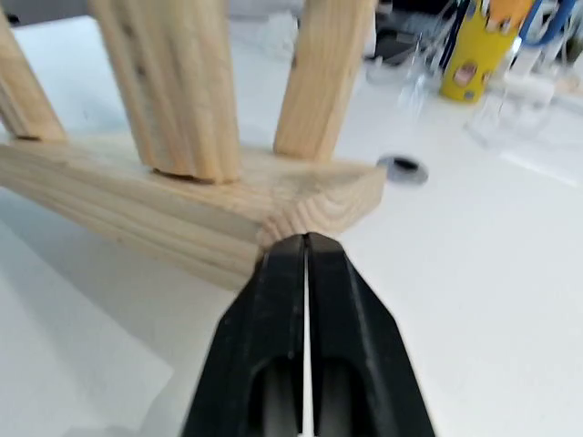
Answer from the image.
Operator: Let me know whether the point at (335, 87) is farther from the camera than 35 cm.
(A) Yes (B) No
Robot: B
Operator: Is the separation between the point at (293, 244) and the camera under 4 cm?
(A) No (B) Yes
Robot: A
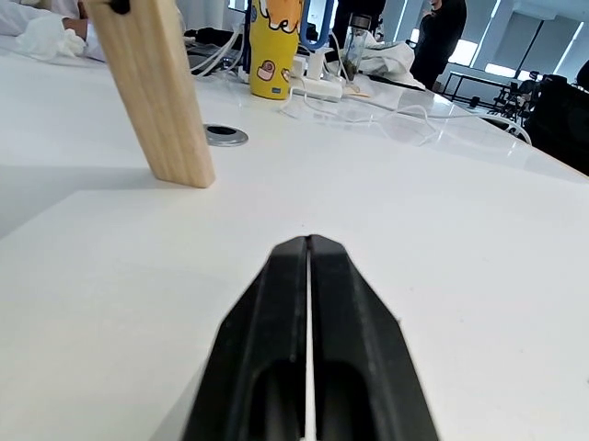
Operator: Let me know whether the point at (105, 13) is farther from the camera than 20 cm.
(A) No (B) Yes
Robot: A
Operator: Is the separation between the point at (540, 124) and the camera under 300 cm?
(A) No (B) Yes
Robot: B
